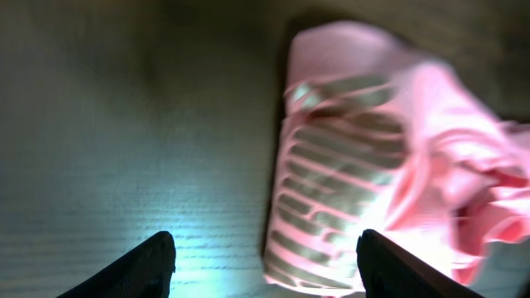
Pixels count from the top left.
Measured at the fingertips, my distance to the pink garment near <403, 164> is 109 mm.
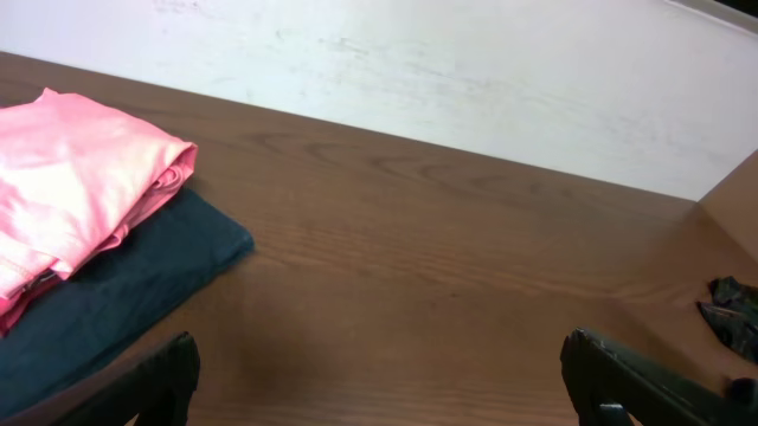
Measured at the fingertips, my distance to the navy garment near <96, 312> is 304 mm.
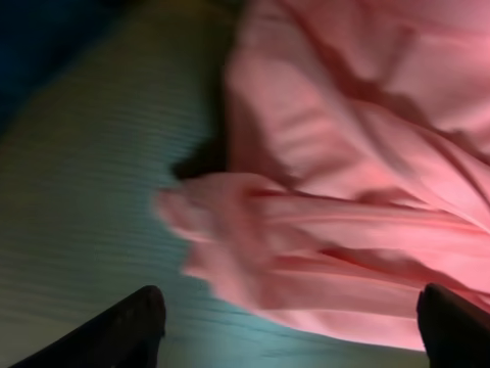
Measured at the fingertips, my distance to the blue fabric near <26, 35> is 149 mm.
